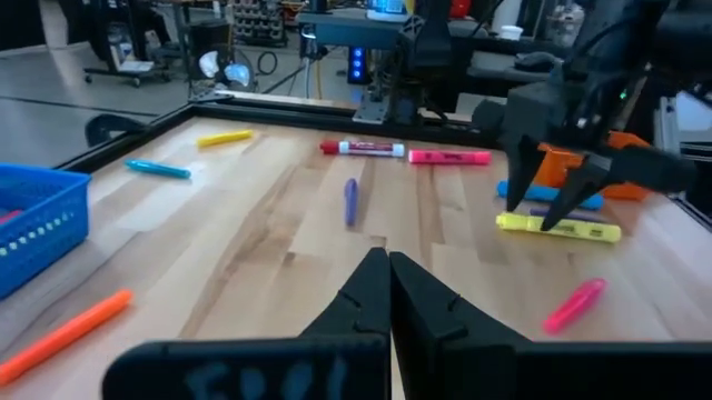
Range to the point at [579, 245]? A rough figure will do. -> 36 centimeters or so.
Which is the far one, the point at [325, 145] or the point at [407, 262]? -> The point at [325, 145] is deeper.
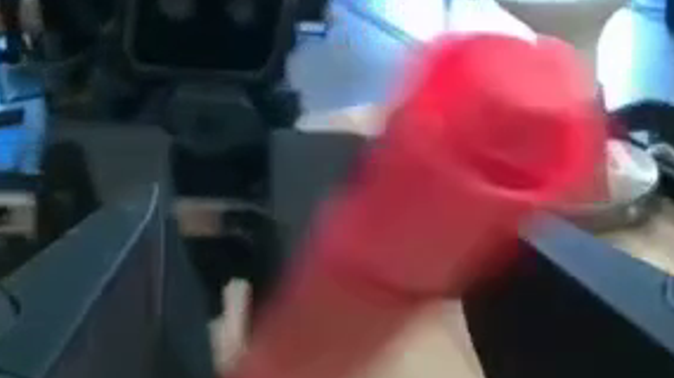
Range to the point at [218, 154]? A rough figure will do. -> 21 centimeters or so.
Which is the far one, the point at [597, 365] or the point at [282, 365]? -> The point at [282, 365] is deeper.
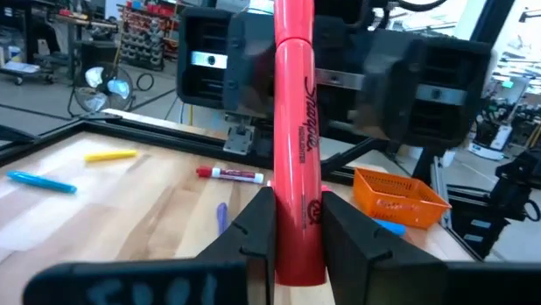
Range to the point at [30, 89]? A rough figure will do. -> 303 centimeters or so.
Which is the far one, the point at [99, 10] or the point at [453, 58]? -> The point at [99, 10] is deeper.
